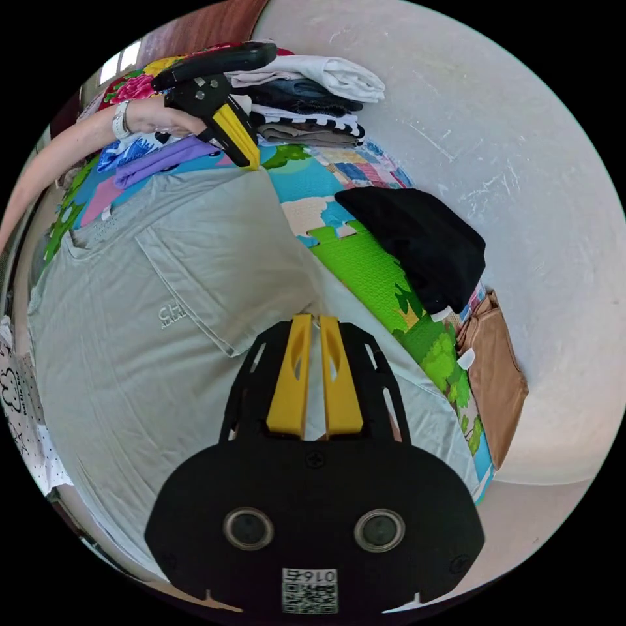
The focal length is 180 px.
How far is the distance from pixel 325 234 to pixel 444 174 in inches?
22.24

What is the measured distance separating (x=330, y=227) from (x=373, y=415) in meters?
0.35

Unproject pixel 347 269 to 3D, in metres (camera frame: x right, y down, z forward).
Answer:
(0.058, -0.086, 0.316)

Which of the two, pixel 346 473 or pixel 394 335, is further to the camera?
pixel 394 335

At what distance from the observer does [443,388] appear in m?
0.31

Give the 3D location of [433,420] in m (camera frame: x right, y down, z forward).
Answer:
(0.223, 0.194, 0.271)

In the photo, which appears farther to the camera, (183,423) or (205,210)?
(205,210)

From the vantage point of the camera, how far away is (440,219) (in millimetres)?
379

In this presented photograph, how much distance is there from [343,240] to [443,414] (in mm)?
396

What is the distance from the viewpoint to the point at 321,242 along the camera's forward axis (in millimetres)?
318

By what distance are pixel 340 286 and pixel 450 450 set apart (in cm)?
41.0

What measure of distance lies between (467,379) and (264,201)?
1.995 feet

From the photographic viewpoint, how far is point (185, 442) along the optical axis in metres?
0.17

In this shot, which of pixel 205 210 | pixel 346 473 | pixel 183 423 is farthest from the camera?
pixel 205 210

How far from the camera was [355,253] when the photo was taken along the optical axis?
13.14 inches

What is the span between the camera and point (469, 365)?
33.0cm

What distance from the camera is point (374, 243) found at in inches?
14.13

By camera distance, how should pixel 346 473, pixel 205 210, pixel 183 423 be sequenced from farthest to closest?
1. pixel 205 210
2. pixel 183 423
3. pixel 346 473

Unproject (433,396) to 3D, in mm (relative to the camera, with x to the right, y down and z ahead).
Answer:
(224, 149, 287)

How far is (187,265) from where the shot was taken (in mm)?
235

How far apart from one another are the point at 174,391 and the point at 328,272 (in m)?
0.29

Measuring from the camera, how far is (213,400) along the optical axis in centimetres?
20.3
